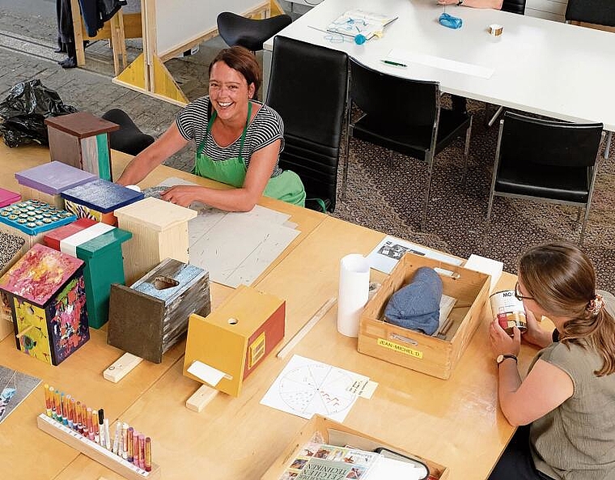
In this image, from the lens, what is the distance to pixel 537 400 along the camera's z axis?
77.0 inches

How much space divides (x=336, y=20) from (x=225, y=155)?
5.98ft

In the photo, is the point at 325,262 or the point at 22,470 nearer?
the point at 22,470

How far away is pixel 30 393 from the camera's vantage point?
2.06 metres

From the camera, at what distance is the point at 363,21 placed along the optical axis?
4430mm

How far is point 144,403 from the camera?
80.5 inches

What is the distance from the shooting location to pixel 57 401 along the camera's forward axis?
1919 millimetres

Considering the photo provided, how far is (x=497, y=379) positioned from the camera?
2.17 metres

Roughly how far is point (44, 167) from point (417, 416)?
4.32 feet

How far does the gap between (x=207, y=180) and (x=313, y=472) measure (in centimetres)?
147

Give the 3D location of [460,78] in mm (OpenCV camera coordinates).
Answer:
(733, -778, 3928)

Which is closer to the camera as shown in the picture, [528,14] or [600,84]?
[600,84]

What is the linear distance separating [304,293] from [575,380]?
2.75ft

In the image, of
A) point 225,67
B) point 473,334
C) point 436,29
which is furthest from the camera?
point 436,29

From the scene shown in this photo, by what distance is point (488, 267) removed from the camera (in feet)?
8.05

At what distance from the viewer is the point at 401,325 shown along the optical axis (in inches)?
85.8

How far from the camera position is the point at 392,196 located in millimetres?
4336

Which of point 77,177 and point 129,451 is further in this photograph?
point 77,177

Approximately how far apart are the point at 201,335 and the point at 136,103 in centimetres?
348

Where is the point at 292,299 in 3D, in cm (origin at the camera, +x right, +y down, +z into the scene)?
(-4, 18, 242)

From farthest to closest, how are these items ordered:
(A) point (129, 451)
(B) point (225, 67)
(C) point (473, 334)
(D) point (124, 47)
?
(D) point (124, 47) > (B) point (225, 67) > (C) point (473, 334) > (A) point (129, 451)

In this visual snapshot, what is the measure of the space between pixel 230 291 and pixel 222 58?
0.91 m

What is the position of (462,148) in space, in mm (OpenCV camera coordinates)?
(907, -535, 4781)
